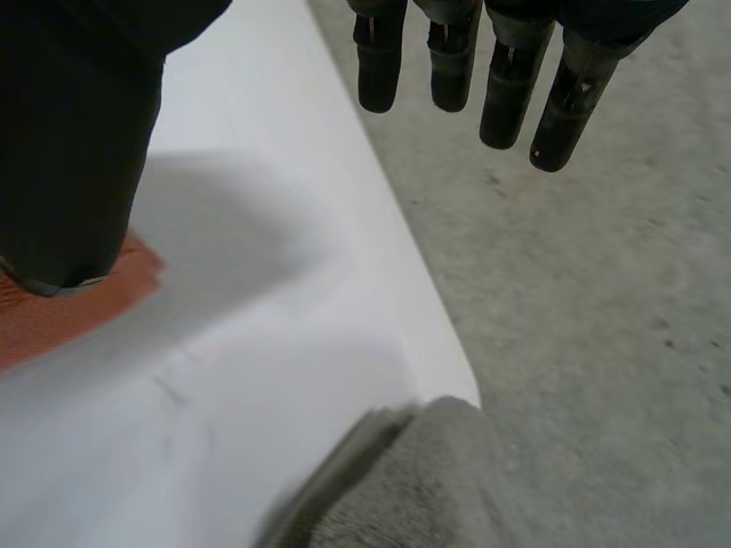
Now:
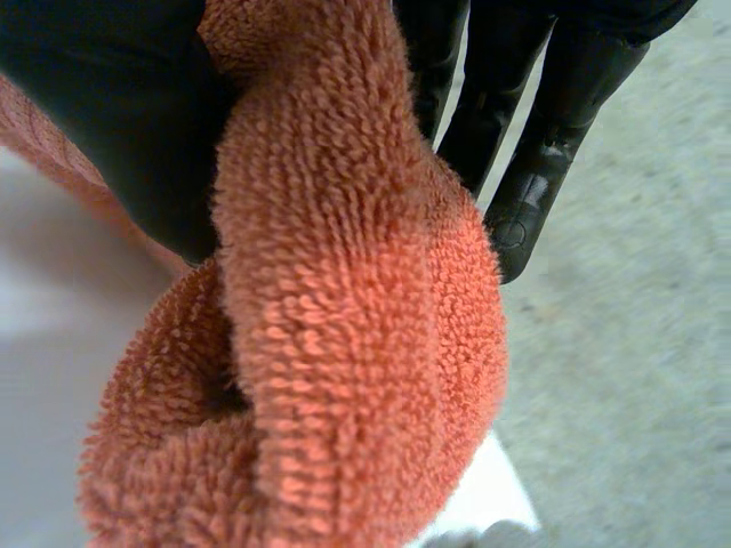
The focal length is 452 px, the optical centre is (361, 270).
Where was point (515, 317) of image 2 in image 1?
[479, 190]
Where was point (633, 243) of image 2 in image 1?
[617, 112]
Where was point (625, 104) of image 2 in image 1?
out of view
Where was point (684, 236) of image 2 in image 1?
[674, 106]
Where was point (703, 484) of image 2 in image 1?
[635, 357]
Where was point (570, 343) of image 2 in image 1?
[533, 219]
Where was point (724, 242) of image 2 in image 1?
[716, 114]
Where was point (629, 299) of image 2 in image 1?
[602, 175]
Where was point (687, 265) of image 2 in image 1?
[669, 139]
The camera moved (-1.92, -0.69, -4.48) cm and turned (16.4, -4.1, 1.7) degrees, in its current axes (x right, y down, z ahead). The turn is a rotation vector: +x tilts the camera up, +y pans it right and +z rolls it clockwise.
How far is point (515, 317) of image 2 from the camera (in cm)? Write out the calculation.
In image 1: (479, 190)
Lens distortion: small
Without the rotation = (479, 190) rotated by (-16.4, 4.1, -1.7) degrees = (512, 316)
Parallax in x = 512 − 515 = -3 px, too small to triangulate
Estimated depth ≈ 53.2 cm
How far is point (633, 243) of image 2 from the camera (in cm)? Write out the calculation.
In image 1: (617, 112)
Lens distortion: small
Without the rotation = (617, 112) rotated by (-16.4, 4.1, -1.7) degrees = (642, 236)
Parallax in x = 642 − 633 = 9 px, too small to triangulate
Estimated depth ≈ 48.2 cm
